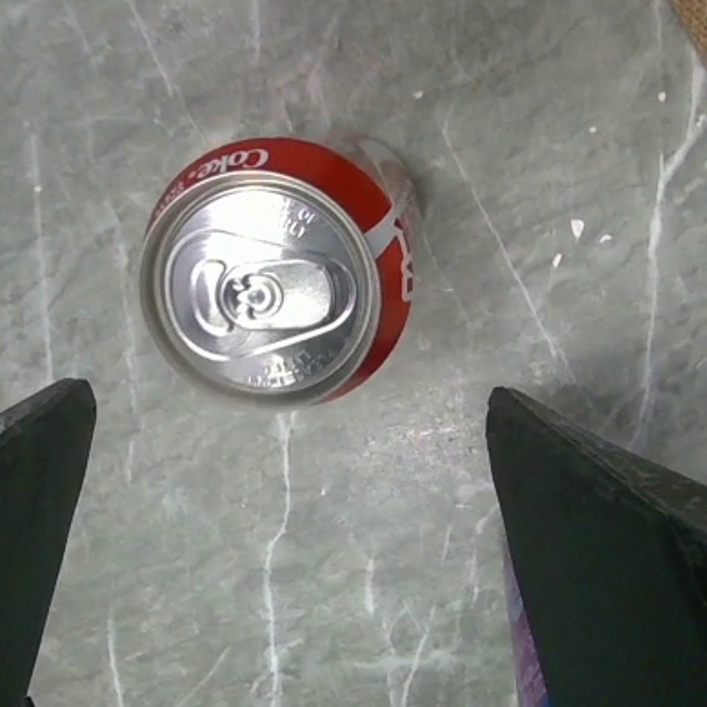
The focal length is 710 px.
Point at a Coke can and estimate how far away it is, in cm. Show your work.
Position in the image: (278, 253)
Edges: (140, 270), (411, 270)
Span in the image = 411 − 140 = 271 px
True span ≈ 6.1 cm
Depth = focal length × true span / span in the image = 710 × 6.1 / 271 = 16.0 cm
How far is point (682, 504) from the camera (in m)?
0.087
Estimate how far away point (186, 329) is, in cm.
16.1
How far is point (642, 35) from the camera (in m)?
0.226
